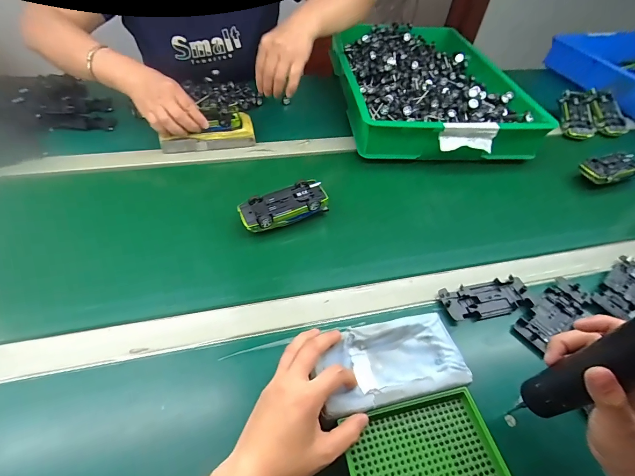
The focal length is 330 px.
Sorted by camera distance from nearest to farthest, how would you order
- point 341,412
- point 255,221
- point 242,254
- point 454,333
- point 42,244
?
1. point 341,412
2. point 454,333
3. point 255,221
4. point 42,244
5. point 242,254

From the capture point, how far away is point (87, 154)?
1.929 ft

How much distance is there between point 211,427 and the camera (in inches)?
12.65

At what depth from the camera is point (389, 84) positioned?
702 millimetres

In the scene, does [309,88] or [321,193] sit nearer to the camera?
[321,193]

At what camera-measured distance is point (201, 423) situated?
32.3cm

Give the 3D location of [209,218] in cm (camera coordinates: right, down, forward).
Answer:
(-22.3, -3.9, 68.4)

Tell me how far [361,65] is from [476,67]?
0.317 meters

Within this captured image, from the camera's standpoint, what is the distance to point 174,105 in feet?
1.784

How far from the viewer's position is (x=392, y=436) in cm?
31.3

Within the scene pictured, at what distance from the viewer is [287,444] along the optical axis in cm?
26.4

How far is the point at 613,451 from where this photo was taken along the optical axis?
24.0 centimetres

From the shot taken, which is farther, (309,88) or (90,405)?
(309,88)

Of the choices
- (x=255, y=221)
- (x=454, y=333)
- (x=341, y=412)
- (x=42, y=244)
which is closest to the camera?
(x=341, y=412)

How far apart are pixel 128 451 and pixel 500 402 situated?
0.377m

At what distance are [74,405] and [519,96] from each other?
2.889ft

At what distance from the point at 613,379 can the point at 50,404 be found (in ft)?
1.544

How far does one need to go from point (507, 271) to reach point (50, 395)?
1.837ft

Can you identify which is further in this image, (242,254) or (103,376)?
(242,254)

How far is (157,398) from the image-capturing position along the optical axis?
0.329m

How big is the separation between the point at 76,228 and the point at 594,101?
1.134 metres

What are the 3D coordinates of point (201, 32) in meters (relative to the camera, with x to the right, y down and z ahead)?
(-0.246, -0.436, 0.703)

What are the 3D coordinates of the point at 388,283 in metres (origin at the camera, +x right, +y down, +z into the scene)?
(0.095, 0.061, 0.439)
